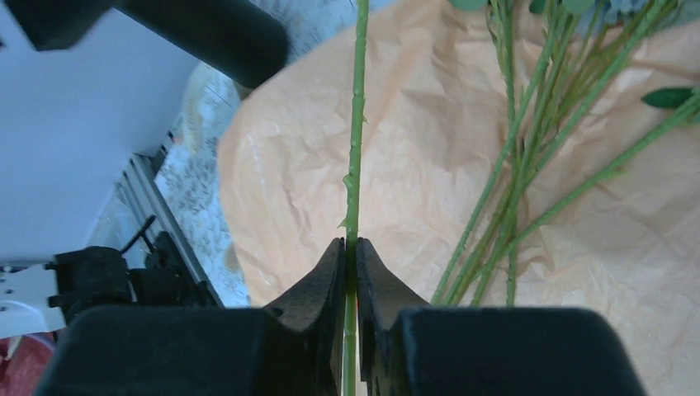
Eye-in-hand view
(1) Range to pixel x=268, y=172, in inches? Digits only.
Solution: 15.3
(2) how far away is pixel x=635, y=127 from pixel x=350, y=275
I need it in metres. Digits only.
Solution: 0.247
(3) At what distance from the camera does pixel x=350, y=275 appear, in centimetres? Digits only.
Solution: 10.1
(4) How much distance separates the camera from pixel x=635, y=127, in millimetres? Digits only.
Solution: 239
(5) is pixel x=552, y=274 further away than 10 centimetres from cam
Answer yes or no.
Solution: Yes.
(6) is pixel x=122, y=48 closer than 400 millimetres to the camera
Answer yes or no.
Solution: No.
